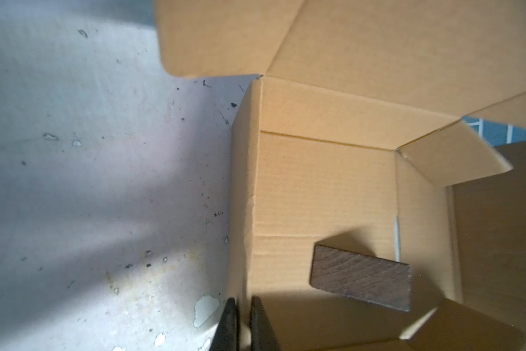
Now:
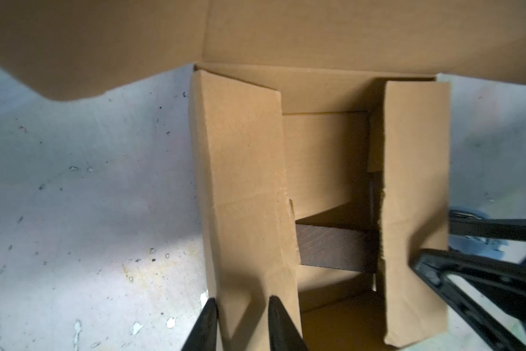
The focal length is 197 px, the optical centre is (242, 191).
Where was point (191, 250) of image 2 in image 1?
[192, 252]
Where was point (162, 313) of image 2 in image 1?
[151, 330]
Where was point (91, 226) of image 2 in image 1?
[67, 220]
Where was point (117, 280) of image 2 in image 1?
[98, 293]
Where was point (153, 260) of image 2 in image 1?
[148, 265]
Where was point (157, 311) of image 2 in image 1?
[145, 328]
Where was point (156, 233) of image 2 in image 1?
[155, 233]
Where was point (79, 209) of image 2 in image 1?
[50, 195]
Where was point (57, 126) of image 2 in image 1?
[31, 71]
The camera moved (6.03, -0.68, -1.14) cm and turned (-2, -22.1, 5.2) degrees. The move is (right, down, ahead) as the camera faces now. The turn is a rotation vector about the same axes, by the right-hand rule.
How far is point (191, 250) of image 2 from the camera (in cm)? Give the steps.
In image 1: (192, 252)
Lens distortion: small
Corrected for the turn = (192, 252) rotated by (2, 22.1, -5.2) degrees = (274, 244)
Disparity in x = 274 - 191 = 83 px
Pixels from centre = 274 - 242 = 32 px
Depth = (focal length * move right - pixels from centre * move ahead) / disparity = (197 * 6.03 - 32 * (-1.14)) / 83 = (1187.91 - (-36.48)) / 83 = 1224.39 / 83 = 14.8 cm
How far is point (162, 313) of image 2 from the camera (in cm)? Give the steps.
In image 1: (151, 330)
Lens distortion: small, but non-square pixels can throw off triangulation
Depth ≈ 14.6 cm
